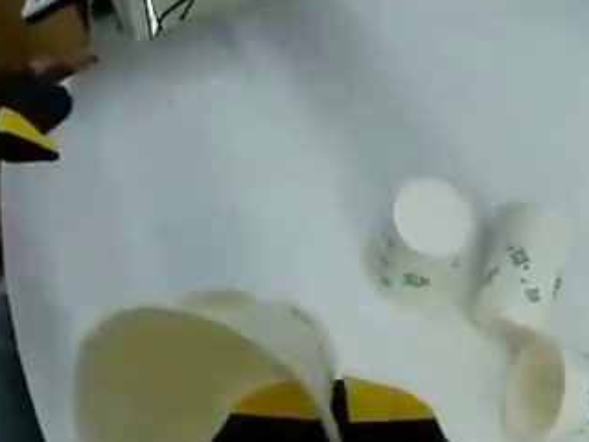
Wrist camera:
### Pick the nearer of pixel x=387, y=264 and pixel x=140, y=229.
Pixel x=387, y=264.

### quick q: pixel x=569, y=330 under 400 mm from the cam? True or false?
True.

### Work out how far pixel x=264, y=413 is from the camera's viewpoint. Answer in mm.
90 mm.

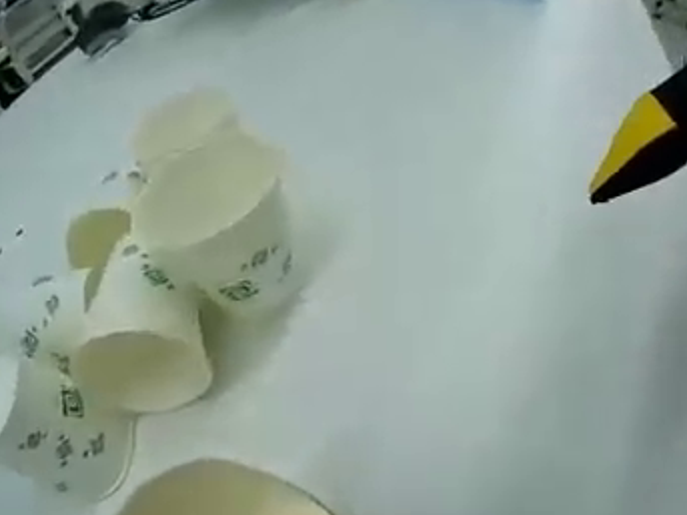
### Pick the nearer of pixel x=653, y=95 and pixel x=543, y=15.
Pixel x=653, y=95.

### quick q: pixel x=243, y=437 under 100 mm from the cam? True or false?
False.

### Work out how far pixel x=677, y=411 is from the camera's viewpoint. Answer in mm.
162 mm.

